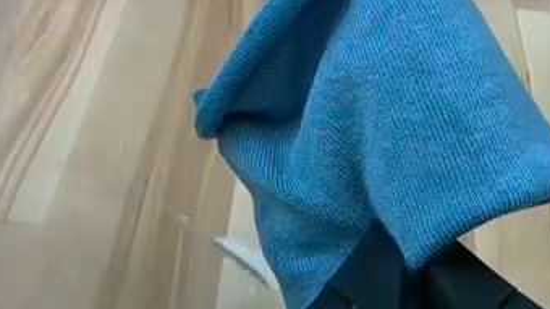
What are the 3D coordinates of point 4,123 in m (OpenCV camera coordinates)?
(-0.140, -0.016, 0.299)

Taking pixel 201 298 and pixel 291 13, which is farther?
pixel 201 298

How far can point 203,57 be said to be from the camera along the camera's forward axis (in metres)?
0.33

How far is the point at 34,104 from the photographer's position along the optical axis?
1.001 ft

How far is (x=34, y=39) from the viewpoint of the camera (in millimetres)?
330

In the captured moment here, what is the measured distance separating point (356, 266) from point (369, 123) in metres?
0.03

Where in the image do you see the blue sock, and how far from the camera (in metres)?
(392, 228), 0.087 metres

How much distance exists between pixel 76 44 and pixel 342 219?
10.60 inches

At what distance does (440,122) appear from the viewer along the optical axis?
0.278 feet

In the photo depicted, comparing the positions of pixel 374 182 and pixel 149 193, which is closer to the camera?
pixel 374 182

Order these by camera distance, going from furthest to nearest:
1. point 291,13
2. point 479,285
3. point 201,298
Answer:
point 201,298, point 291,13, point 479,285

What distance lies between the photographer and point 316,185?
0.348 ft

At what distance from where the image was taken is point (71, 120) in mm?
300

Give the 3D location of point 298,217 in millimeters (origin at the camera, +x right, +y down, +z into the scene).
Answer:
(5, 14, 113)

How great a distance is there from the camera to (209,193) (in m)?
0.28

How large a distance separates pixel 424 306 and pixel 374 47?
0.05 meters

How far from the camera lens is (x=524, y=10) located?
35.7 cm

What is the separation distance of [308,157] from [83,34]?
0.869 ft
